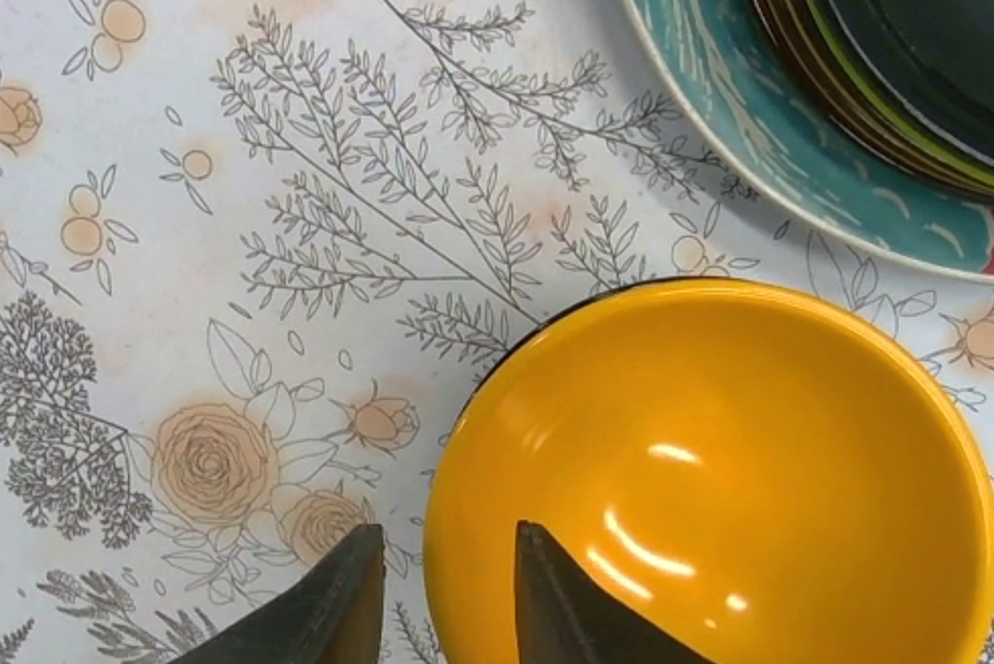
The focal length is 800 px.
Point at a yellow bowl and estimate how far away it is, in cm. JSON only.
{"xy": [753, 470], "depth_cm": 19.2}
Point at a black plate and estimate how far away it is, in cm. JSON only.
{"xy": [978, 35], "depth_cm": 15.2}
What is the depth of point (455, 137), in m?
0.217
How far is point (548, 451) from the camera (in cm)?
19.5
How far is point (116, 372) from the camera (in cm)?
24.2
